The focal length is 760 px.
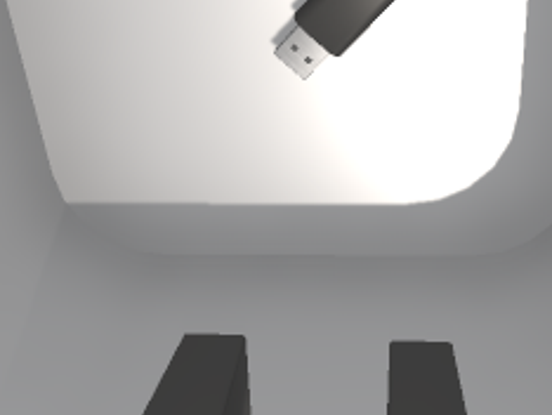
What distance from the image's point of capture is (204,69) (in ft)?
0.762

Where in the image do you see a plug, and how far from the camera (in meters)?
[347,3], 0.206 meters

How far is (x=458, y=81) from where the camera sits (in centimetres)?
22.1

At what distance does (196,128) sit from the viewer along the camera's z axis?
243 mm

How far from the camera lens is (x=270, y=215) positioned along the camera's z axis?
25.7cm

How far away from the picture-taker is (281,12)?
0.219m

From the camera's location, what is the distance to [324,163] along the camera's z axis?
24.3cm

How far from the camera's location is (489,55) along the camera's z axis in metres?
0.215

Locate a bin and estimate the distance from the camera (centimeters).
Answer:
[142,114], 24.4 centimeters
